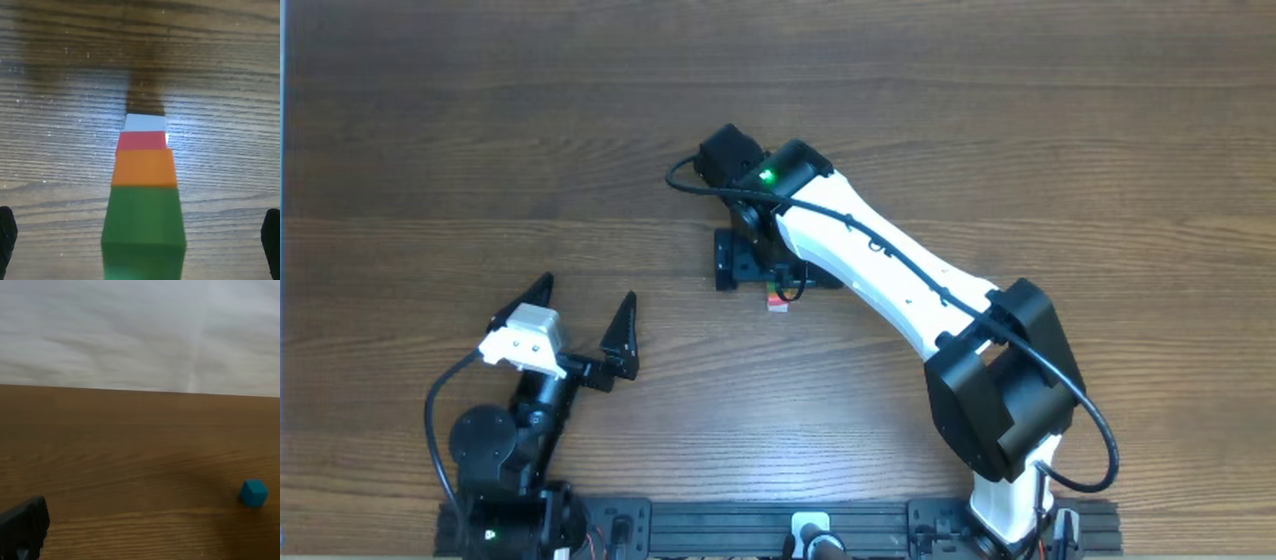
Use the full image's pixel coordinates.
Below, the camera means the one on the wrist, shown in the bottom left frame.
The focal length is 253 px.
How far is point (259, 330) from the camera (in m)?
0.645
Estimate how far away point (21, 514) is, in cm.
8.3
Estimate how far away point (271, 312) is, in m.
0.627
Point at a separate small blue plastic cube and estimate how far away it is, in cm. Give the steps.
Pixel: (253, 493)
Edge pixels: (240, 493), (268, 493)
Size in pixels = 268 - 240 = 28 px
Physical size ~ 3.9 cm
Depth = focal length * physical size / size in pixels = 253 * 3.9 / 28 = 35.2 cm
